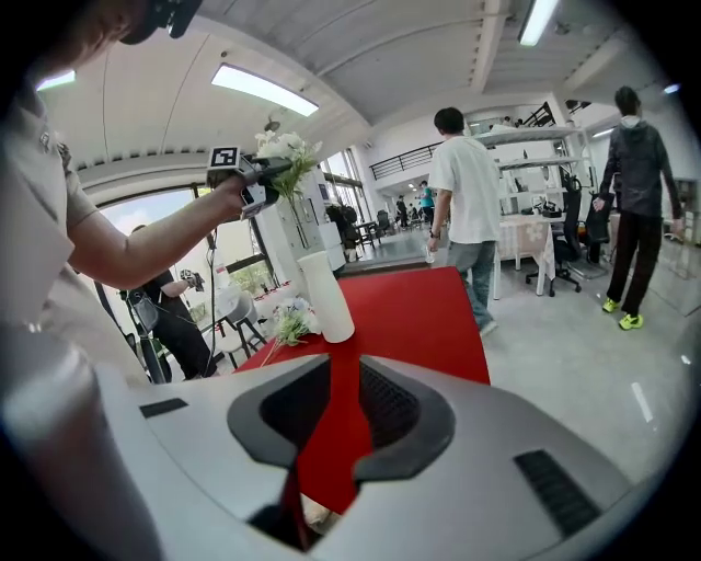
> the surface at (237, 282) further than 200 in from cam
No.
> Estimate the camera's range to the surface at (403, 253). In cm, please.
337.9
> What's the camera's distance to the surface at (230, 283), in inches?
75.7
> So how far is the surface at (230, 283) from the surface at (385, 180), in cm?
637.1
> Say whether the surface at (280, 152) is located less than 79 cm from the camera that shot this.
Yes.
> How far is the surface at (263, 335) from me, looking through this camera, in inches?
85.0
